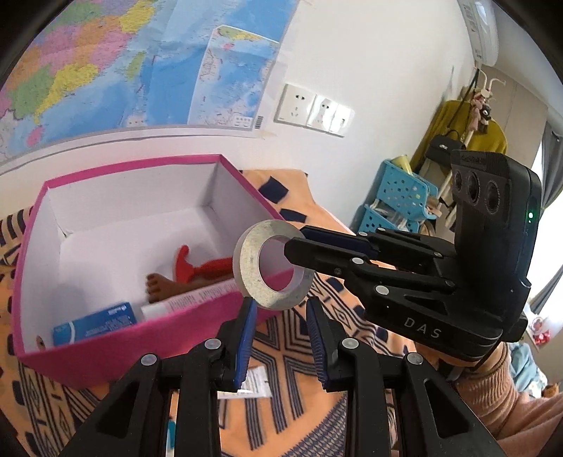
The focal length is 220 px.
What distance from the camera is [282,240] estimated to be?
0.487ft

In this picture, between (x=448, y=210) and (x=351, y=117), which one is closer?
(x=351, y=117)

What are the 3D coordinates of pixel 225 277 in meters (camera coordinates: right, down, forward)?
(-0.071, 0.038, 0.266)

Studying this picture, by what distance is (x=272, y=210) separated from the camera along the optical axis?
0.255m

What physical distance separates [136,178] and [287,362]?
0.321 m

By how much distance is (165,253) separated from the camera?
0.914ft

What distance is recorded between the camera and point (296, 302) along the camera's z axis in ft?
0.458

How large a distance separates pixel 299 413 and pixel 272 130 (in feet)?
1.574

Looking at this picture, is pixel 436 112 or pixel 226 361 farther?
pixel 436 112

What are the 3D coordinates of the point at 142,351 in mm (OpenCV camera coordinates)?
(-111, 83, 132)

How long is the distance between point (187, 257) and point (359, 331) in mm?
271

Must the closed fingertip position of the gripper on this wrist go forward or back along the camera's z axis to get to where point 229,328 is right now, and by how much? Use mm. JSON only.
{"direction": "back", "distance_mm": 40}

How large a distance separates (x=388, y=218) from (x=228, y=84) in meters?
0.788

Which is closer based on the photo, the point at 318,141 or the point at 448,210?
the point at 318,141

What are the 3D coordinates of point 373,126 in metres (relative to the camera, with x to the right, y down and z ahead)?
(0.294, -0.390, 0.579)

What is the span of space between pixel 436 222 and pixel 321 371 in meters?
1.548

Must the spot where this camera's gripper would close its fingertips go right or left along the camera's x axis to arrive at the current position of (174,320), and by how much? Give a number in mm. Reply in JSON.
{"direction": "left", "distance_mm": 73}

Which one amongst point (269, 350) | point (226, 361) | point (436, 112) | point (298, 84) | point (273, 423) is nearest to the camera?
point (226, 361)

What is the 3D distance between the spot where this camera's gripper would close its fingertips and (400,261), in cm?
9.8

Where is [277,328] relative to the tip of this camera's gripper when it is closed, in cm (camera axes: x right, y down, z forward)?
(-0.6, 6.7, 13.0)

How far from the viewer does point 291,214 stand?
0.462 meters

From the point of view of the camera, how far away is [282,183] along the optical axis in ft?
1.561

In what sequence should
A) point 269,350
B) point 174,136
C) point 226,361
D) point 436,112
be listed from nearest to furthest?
point 226,361, point 269,350, point 174,136, point 436,112

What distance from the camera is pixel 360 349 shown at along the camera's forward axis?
0.074 m

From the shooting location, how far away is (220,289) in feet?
0.688

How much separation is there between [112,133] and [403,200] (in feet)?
3.014

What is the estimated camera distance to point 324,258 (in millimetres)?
131
